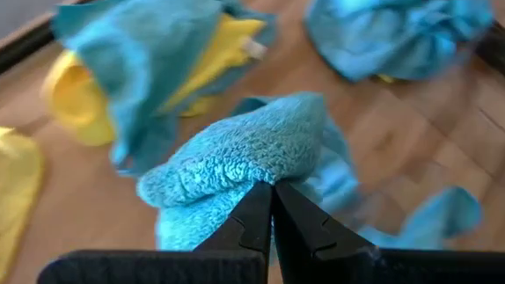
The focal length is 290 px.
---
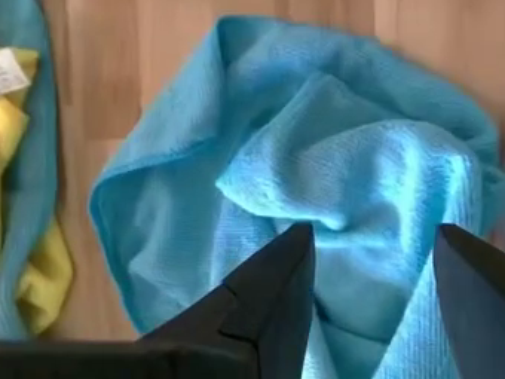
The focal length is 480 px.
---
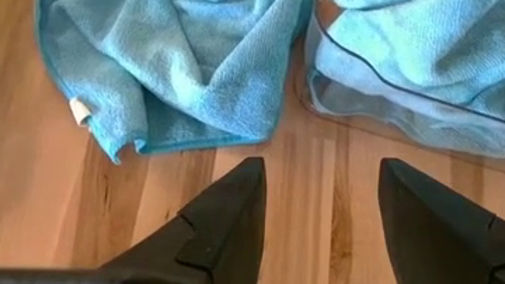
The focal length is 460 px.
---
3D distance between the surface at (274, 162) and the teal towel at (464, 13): 16.3 centimetres
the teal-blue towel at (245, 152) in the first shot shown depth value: 11.4 centimetres
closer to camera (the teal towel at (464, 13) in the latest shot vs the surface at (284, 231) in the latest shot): the teal towel at (464, 13) in the latest shot
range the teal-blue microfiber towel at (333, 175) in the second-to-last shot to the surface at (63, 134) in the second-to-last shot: 17.0 centimetres
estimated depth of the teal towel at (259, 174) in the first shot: 10.7 centimetres
